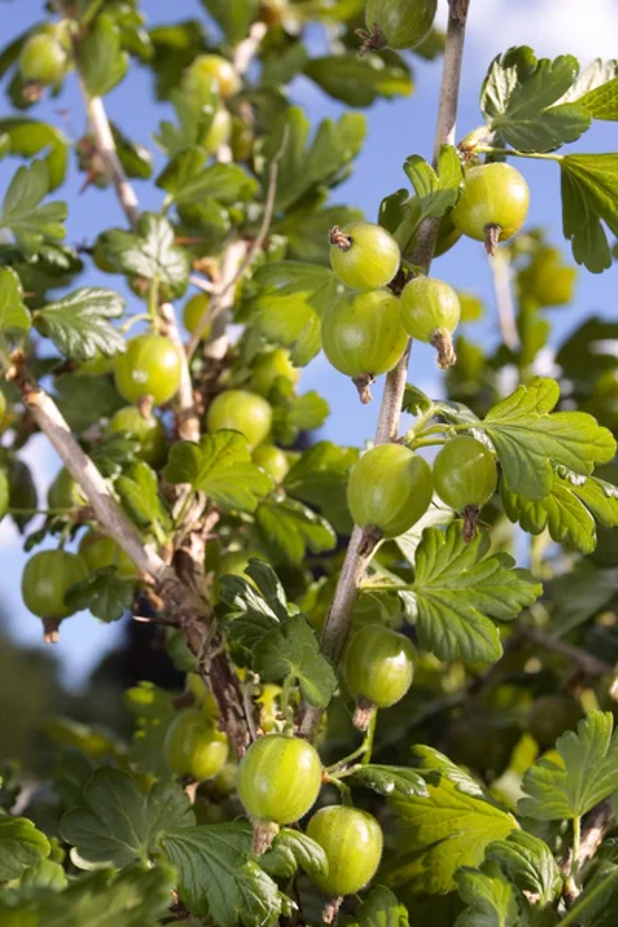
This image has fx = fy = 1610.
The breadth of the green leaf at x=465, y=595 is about 0.03 m.
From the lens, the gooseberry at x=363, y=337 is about 0.31 m away.
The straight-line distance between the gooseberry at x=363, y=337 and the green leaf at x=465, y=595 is 0.06 m.
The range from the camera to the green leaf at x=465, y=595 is 0.32 m.
